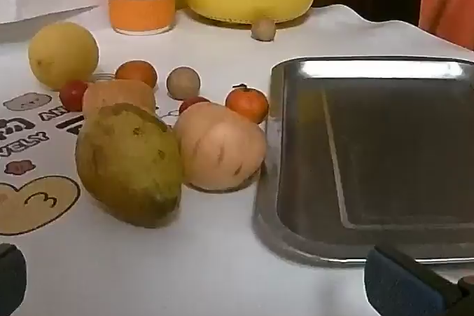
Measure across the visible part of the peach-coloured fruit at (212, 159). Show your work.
Real size ~ 4.6 cm
Edges: (203, 191), (229, 108)
Size in pixels = sqrt((229 - 203)**2 + (191 - 108)**2) = 87 px
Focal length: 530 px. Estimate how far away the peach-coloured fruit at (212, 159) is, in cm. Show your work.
Depth = focal length * real size / size in pixels = 530 * 4.6 / 87 = 28.0 cm
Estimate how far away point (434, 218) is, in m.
0.250
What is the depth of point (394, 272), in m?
0.110
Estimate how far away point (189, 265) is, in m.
0.227
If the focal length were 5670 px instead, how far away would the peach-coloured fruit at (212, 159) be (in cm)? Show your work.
Depth = focal length * real size / size in pixels = 5670 * 4.6 / 87 = 299.8 cm
